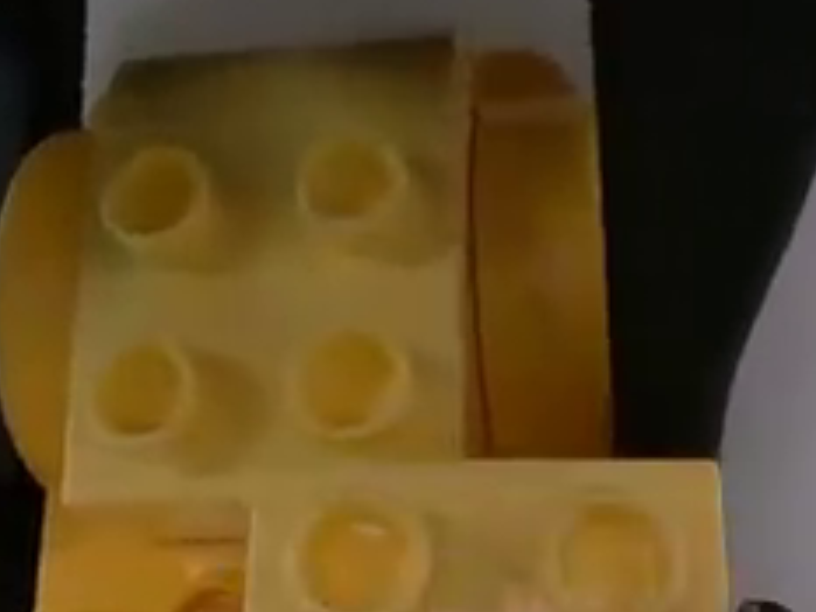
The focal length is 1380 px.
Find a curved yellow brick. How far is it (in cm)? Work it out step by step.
Pixel: (43, 208)
Edges: (18, 453), (50, 136)
Span in the image = √((50 − 18)² + (453 − 136)²) = 319 px
True span ≈ 2.7 cm
Depth = focal length × true span / span in the image = 1380 × 2.7 / 319 = 11.7 cm
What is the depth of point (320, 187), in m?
0.11
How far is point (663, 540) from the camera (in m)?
0.09
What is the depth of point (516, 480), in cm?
9.2
